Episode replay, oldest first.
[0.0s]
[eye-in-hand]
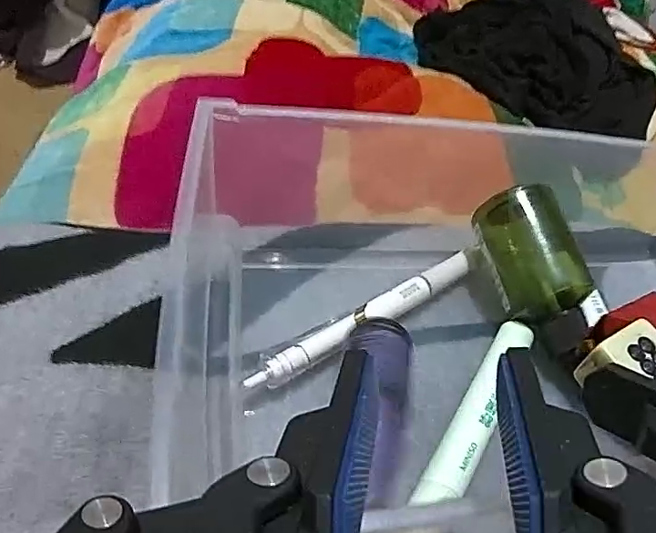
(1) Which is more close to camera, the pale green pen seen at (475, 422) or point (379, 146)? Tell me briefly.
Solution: Pretty sure it's the pale green pen seen at (475, 422).
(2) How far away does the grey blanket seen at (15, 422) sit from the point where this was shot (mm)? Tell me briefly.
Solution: Somewhere near 180mm.
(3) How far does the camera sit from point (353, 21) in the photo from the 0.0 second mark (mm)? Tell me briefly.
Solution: It's 625mm away.
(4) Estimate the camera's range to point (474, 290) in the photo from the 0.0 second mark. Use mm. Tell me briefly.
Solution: 254mm, roughly.
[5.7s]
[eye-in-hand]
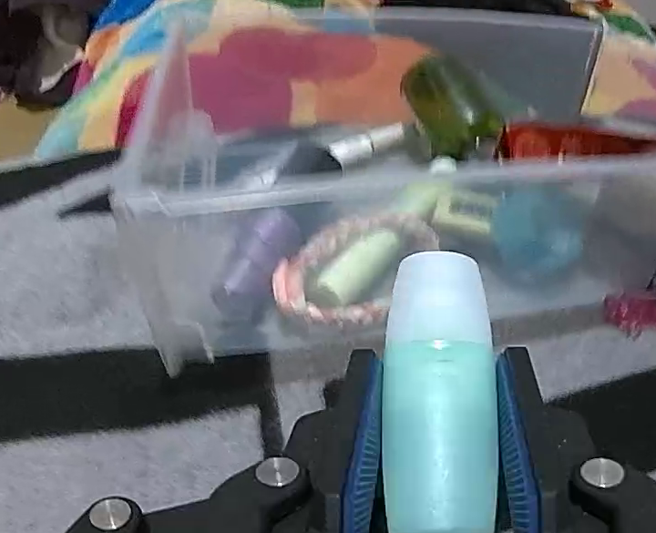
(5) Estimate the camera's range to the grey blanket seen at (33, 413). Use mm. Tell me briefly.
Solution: Close to 178mm.
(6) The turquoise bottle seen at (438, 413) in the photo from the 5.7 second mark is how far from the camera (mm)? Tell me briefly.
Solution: Maybe 108mm.
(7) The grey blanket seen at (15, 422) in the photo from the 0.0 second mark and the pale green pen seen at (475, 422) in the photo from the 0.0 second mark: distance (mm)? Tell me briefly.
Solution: The distance is about 170mm.
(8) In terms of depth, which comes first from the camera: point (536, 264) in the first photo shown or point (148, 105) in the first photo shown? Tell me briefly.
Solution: The closer one is point (536, 264) in the first photo shown.
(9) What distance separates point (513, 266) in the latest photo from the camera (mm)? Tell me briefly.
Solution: The depth is 193mm.
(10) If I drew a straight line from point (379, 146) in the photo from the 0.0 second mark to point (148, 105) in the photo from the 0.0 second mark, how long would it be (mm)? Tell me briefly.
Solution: Straight line: 266mm.
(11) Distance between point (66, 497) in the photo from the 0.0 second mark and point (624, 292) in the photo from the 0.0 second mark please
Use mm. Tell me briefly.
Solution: ~275mm
